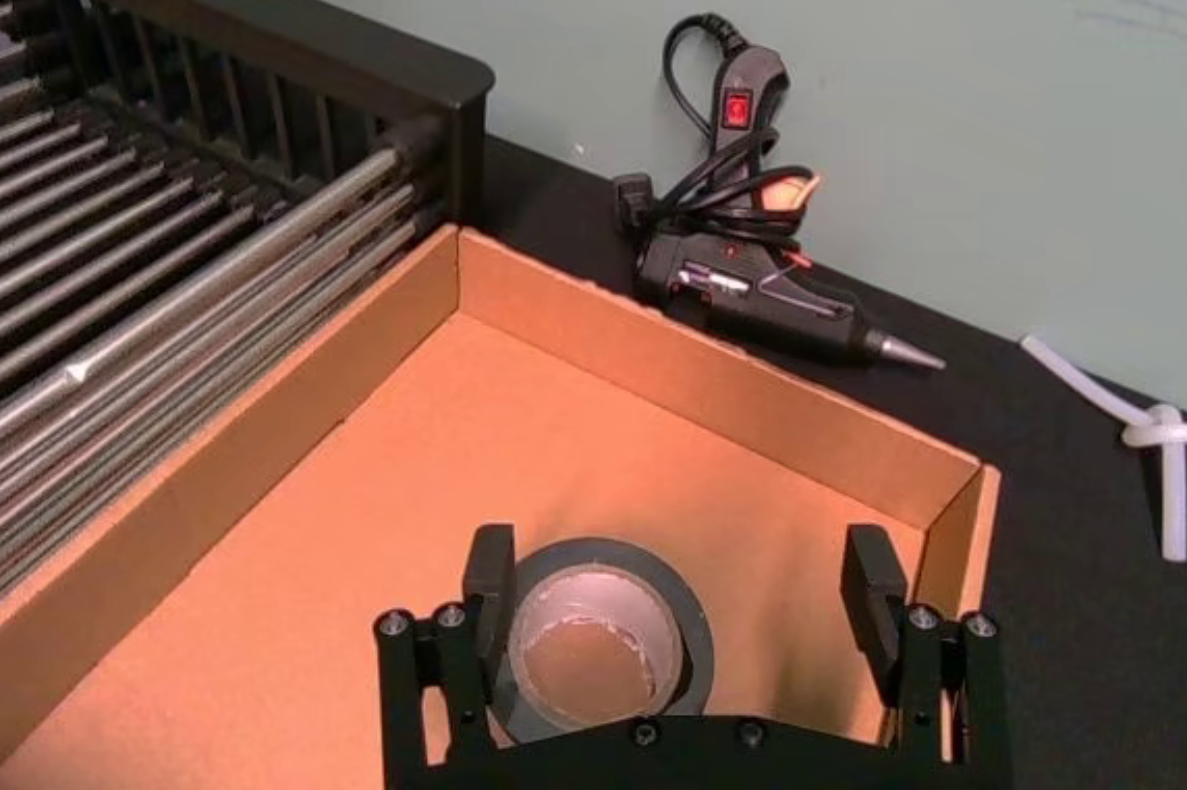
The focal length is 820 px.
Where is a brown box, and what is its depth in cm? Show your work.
Position in the image: (187, 645)
Edges: (108, 509), (992, 509)
Size in the image = 992 - 108 = 884 px
Actual size ≈ 23.2 cm
Depth = focal length * actual size / size in the image = 820 * 23.2 / 884 = 21.5 cm
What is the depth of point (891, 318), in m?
0.35
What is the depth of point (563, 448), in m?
0.28
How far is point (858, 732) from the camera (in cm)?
22.1
